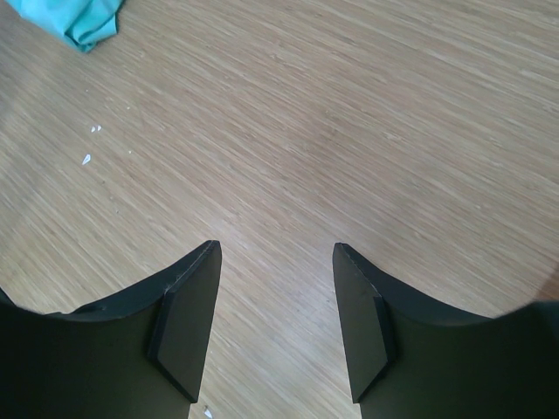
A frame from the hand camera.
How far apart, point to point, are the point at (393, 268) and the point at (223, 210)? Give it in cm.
18.8 centimetres

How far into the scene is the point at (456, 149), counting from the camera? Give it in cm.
31.5 centimetres

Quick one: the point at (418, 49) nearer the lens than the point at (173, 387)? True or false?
False

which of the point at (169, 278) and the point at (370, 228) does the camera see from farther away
The point at (370, 228)

